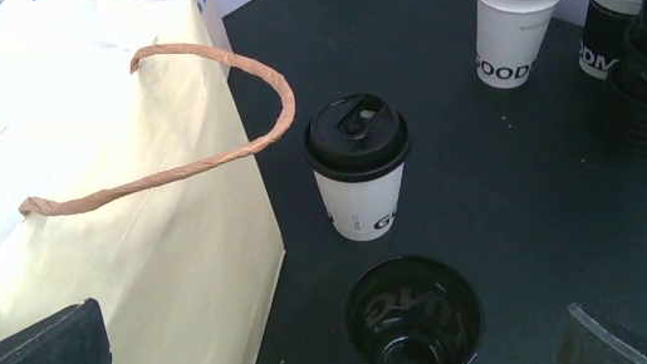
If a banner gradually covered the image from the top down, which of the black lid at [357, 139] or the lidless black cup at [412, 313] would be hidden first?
The black lid
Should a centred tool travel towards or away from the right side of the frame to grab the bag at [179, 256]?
Away from
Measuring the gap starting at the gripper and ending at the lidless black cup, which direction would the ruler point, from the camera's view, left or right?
Right
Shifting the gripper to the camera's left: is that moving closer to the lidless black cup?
No
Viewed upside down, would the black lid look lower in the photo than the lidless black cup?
Yes
